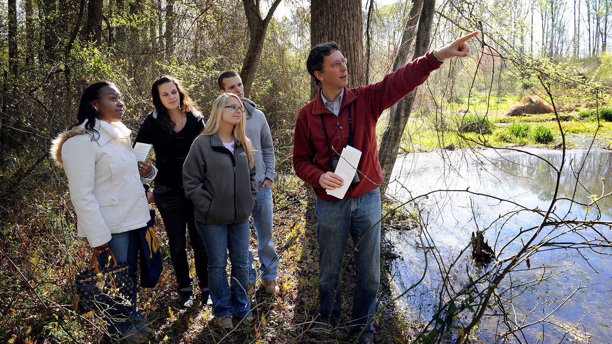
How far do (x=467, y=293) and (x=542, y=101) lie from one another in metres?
22.1

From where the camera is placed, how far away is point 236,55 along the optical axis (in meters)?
8.88

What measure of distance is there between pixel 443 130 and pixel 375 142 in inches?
93.7

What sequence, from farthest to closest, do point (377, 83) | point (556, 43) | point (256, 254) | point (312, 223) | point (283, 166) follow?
1. point (556, 43)
2. point (283, 166)
3. point (312, 223)
4. point (256, 254)
5. point (377, 83)

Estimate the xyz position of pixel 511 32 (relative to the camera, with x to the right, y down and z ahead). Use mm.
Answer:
(2572, -1746, 4676)

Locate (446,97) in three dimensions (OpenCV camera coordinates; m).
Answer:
(1.88, -1.00, 4.98)

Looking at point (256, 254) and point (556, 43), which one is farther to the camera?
point (556, 43)

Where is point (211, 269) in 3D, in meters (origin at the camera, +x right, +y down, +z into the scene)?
(-0.75, 0.77, 2.97)

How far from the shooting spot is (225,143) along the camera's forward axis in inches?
118

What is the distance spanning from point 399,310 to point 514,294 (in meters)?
1.40

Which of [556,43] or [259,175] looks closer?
[259,175]

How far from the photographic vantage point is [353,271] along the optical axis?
444 cm

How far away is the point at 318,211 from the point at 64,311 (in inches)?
79.4

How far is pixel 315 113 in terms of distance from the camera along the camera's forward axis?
8.80ft

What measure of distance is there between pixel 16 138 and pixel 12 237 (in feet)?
6.96

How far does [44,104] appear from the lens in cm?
506

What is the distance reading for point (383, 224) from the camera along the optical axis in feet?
19.3

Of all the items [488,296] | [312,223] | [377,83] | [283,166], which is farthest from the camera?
[283,166]

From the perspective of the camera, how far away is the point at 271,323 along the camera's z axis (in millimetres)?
3227

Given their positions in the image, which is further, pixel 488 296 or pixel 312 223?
pixel 312 223

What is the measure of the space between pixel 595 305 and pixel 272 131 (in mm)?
6473

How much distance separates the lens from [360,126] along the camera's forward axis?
2.61m

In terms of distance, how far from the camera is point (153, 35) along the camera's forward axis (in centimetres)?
902
